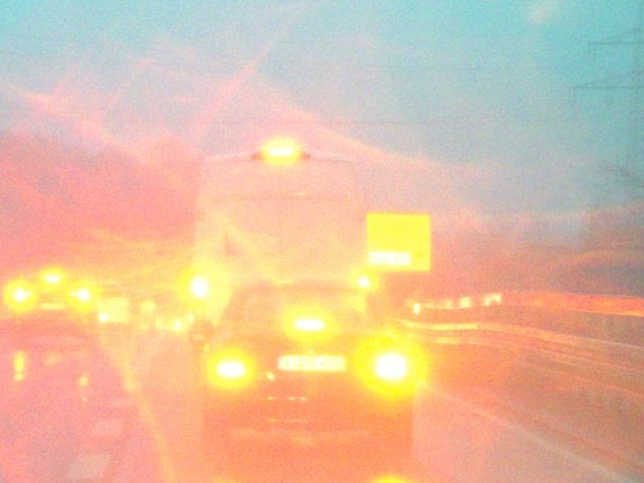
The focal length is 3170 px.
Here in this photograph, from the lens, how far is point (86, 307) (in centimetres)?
6531

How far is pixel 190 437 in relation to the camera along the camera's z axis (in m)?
24.1

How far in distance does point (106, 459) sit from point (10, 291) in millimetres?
41365

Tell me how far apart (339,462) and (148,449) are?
1.45 meters

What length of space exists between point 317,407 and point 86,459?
182 centimetres

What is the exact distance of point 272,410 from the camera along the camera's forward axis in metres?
24.1

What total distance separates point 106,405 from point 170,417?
50 centimetres

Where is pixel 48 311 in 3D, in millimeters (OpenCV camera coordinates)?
(-5661, 1425, 65409)

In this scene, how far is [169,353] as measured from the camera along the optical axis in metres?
24.1

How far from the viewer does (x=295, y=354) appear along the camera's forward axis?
24.1 metres

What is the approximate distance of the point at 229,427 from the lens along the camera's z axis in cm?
2407

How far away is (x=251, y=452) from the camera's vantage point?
78.9 ft

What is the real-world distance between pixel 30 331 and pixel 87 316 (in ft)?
3.98

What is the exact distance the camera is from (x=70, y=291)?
65.4 m

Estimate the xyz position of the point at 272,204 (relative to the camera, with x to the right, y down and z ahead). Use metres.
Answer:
(-0.53, -0.39, 34.12)

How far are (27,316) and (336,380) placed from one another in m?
41.6

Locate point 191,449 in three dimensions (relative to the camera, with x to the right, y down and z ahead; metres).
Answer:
(-1.00, 1.57, 24.05)

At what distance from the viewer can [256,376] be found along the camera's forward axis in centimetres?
2444
